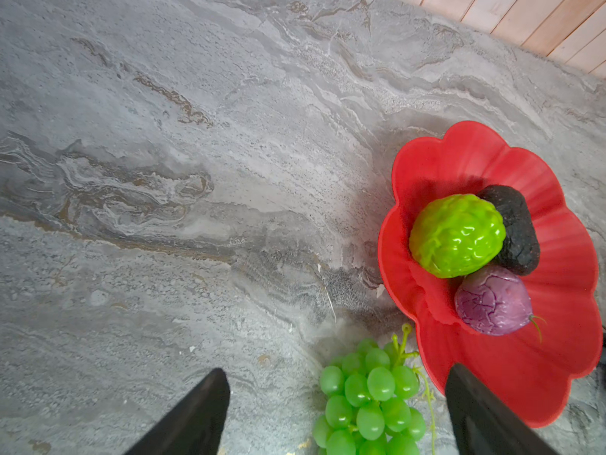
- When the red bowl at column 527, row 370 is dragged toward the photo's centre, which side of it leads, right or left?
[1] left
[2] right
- [1] left
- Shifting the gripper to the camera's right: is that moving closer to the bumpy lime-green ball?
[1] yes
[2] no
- [1] yes
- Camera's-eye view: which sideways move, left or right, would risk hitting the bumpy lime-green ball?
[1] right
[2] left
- [1] right
